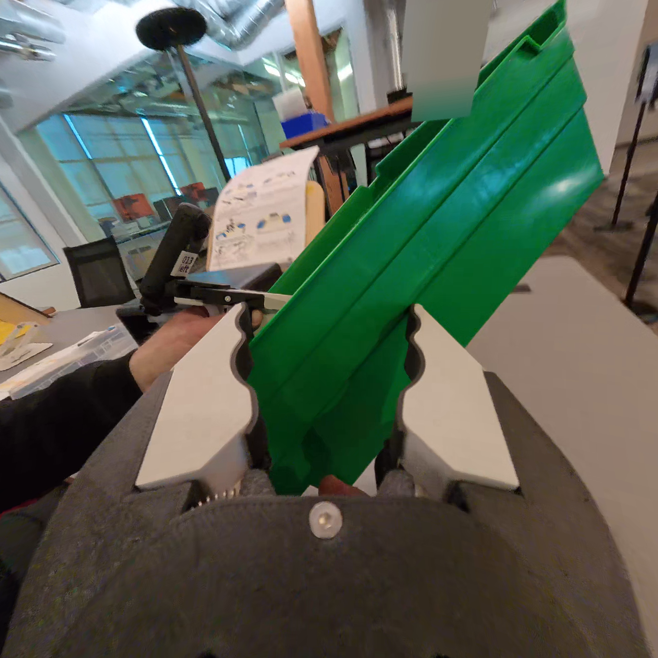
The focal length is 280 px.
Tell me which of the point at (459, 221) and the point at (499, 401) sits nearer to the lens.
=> Looks like the point at (499, 401).
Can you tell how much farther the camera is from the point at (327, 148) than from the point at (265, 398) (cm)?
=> 159.1 centimeters farther.
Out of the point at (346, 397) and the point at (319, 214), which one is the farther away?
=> Probably the point at (319, 214).
